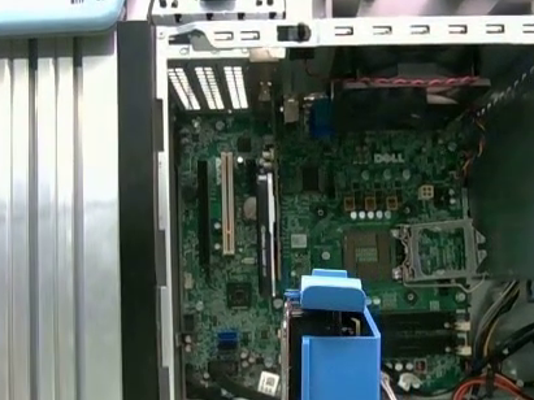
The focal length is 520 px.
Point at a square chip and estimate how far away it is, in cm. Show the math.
Pixel: (367, 248)
Edges: (368, 230), (368, 281)
Size in the image = 281 - 230 = 51 px
Real size ≈ 4.3 cm
Depth = focal length * real size / size in the image = 520 * 4.3 / 51 = 43.8 cm
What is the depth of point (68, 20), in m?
0.429
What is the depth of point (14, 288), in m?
0.446
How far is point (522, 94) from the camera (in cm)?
34.9
